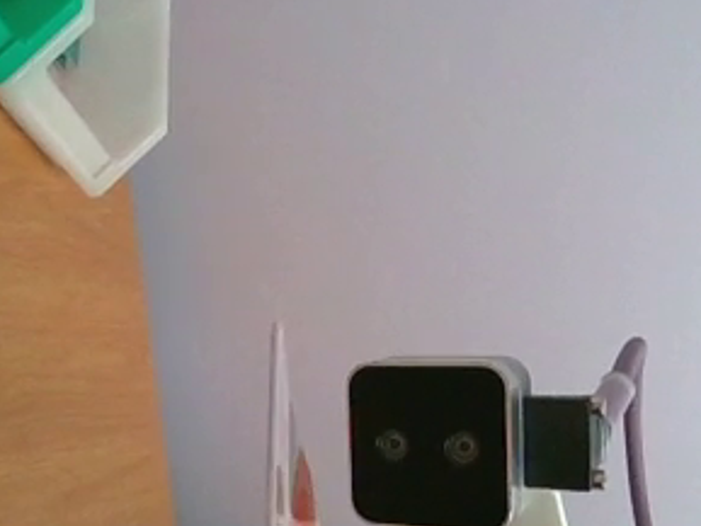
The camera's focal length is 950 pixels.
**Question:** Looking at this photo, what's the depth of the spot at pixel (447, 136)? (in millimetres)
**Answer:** Looks like 759 mm.

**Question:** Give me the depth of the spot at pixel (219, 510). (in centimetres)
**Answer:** 75.4 cm, roughly.

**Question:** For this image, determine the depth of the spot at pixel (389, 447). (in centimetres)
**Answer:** It's about 23.8 cm away.

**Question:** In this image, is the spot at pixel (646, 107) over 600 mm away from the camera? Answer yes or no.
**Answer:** Yes.

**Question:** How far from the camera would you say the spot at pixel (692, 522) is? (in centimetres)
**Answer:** I'd say 69.1 cm.

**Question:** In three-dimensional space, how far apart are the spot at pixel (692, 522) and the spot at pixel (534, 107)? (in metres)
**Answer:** Roughly 0.327 m.

